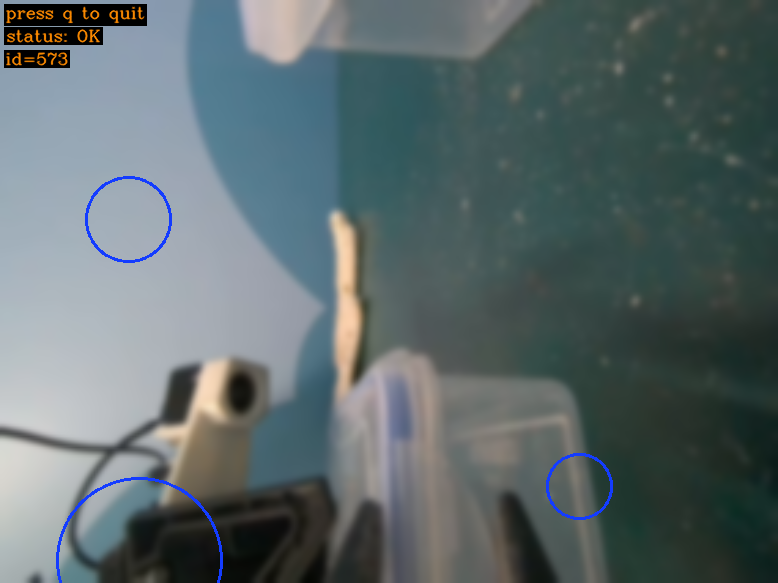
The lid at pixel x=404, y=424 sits 2.1 centimeters from the gripper's fingertips.
